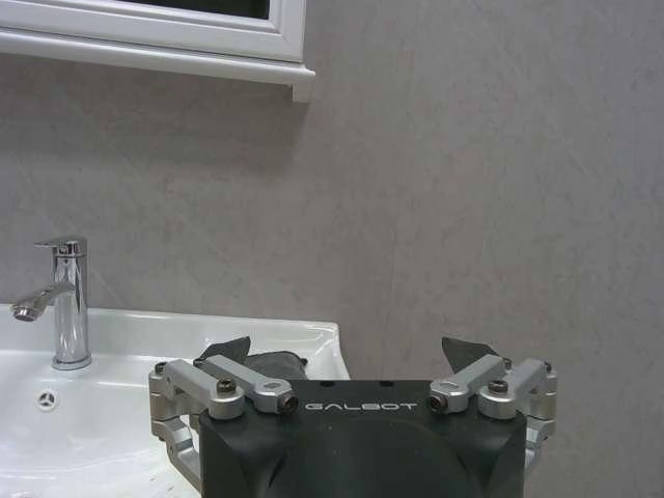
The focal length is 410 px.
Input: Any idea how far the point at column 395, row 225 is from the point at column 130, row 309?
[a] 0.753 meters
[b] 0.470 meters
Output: [b]
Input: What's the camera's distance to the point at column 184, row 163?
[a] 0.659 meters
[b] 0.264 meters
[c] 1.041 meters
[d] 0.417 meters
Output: [a]
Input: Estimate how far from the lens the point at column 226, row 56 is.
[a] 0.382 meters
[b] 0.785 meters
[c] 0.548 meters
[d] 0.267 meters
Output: [c]
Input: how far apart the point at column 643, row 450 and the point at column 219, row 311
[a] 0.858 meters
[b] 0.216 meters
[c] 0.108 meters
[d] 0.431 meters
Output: [a]
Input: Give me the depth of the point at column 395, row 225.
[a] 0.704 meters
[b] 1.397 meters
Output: [a]
